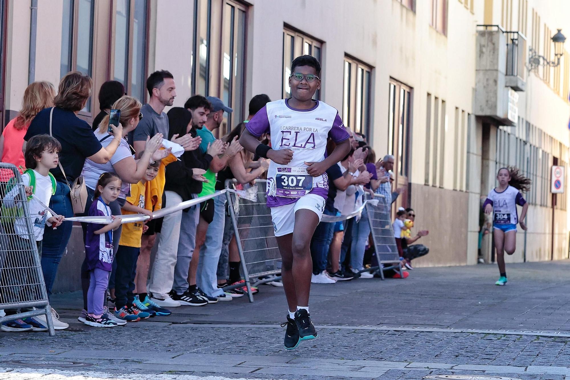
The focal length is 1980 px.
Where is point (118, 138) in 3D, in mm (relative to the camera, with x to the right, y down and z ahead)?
(-1355, -418, 16141)

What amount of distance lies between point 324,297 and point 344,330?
20.5 feet

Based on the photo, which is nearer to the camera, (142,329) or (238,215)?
(142,329)

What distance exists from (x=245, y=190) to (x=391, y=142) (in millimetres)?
24048

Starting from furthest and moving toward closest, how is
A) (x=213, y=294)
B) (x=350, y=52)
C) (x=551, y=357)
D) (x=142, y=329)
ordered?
(x=350, y=52) → (x=213, y=294) → (x=142, y=329) → (x=551, y=357)

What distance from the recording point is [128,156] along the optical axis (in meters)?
16.6

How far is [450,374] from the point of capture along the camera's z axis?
11.7m

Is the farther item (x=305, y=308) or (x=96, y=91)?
(x=96, y=91)

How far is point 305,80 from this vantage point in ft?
47.2

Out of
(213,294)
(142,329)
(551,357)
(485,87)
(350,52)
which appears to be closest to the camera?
(551,357)

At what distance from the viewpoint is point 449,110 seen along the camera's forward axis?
55.1 m

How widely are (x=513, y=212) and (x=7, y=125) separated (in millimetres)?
15202

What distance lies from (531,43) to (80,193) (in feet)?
205

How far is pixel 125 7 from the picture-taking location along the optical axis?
991 inches

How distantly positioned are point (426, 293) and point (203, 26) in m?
6.42

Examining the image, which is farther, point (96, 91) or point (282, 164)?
point (96, 91)

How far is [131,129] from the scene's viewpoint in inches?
666

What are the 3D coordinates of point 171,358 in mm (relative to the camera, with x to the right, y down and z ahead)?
(-736, 1091, 12836)

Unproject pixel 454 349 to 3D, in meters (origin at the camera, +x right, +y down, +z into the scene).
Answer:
(1.19, 1.13, 13.99)

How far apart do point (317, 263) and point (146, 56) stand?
3581 mm

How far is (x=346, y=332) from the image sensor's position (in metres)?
15.8

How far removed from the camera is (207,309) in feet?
63.3

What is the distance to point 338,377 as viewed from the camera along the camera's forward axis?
37.6ft
